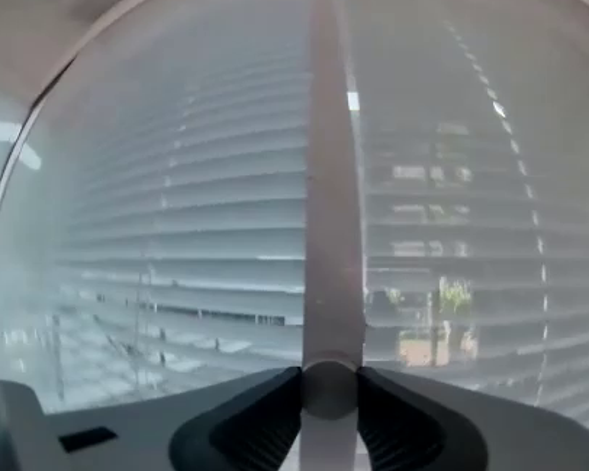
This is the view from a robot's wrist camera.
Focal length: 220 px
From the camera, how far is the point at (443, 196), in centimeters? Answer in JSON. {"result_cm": 14.5}
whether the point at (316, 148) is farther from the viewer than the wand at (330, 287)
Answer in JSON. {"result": true}
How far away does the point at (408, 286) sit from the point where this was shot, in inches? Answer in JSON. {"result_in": 5.3}
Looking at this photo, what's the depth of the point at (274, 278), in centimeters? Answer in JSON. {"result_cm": 15.4}
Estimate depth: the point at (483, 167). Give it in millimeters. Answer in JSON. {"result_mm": 143}
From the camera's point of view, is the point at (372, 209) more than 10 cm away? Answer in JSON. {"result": true}
